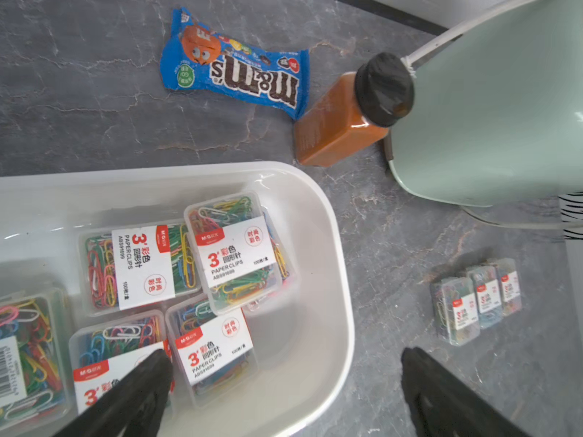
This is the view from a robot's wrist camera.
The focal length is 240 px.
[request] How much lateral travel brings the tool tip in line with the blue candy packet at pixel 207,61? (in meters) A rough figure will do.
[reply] 0.06 meters to the left
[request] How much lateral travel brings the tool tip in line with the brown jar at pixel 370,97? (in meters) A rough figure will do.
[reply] 0.05 meters to the right
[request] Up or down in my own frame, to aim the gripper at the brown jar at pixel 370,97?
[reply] up
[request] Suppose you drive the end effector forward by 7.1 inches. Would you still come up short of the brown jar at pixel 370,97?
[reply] nope
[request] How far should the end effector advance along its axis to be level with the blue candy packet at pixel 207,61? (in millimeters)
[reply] 171 millimeters
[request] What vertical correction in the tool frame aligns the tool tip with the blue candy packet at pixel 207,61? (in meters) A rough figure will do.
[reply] 0.11 meters up
